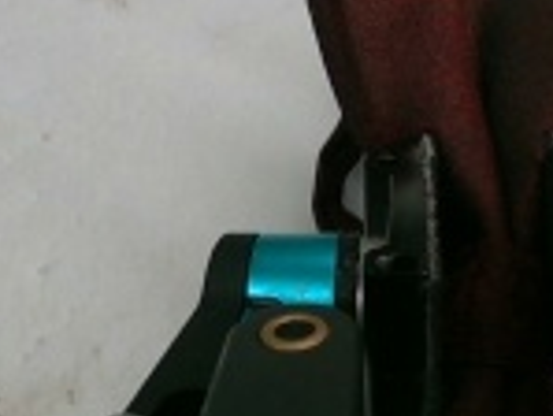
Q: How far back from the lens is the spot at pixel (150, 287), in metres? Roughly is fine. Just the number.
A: 0.15
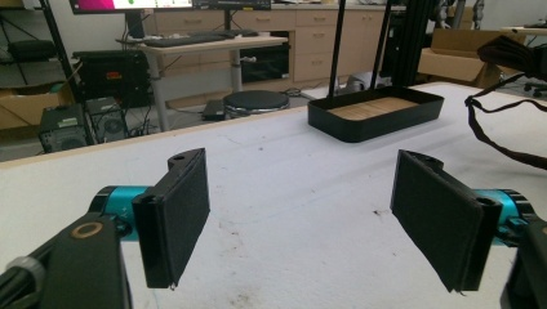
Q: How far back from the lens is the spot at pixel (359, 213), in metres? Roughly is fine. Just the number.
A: 0.23
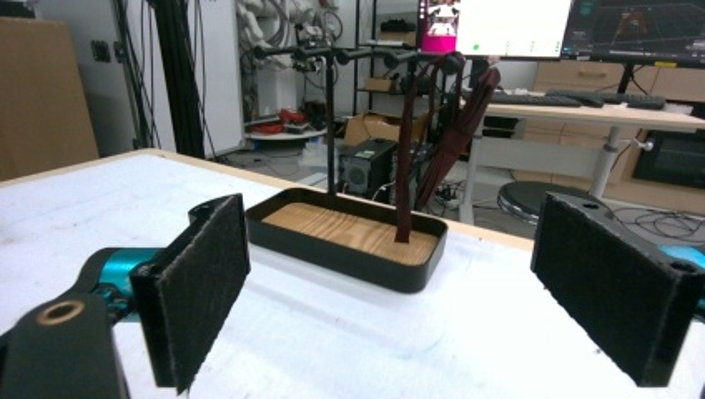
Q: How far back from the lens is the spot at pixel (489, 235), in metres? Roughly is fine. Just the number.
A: 0.45
